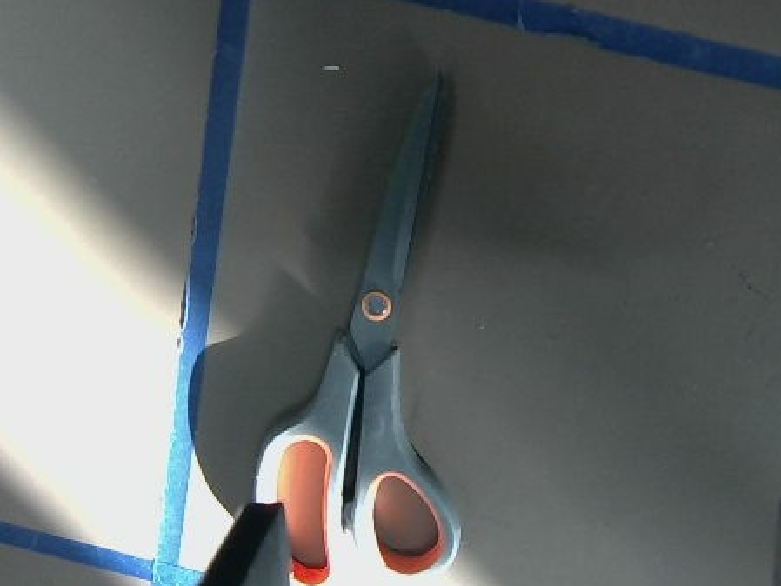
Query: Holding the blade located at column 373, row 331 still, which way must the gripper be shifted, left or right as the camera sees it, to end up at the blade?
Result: left
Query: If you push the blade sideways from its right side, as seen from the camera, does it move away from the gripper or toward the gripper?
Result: away from the gripper
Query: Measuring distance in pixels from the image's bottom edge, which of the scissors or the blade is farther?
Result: the blade
